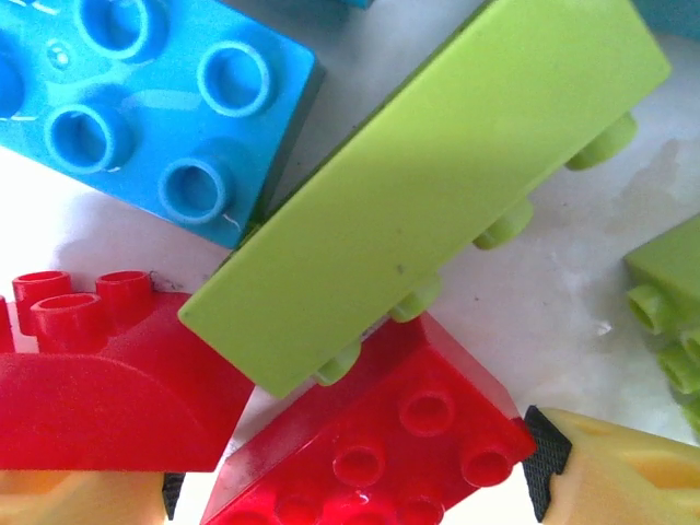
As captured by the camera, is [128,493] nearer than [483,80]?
No

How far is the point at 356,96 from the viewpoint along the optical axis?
76mm

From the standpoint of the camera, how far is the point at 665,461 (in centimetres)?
7.0

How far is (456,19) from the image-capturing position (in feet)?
0.24

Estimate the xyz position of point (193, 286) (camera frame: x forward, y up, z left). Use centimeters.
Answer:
(8.9, -0.4, 3.2)

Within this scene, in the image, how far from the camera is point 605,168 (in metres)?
0.08

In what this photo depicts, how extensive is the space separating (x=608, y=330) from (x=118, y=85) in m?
0.10

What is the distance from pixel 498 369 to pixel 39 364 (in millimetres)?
85

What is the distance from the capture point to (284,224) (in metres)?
0.06

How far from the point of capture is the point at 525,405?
0.10m

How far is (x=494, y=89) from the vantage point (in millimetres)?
49

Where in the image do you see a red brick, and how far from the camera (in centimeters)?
[373, 436], 7.7 centimeters

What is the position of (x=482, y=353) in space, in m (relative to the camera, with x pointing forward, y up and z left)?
(0.093, -0.019, -0.029)

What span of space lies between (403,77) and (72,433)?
0.08 m

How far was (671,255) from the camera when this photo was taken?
78 mm

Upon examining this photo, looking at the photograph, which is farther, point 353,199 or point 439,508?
point 439,508

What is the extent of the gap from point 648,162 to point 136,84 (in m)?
0.09
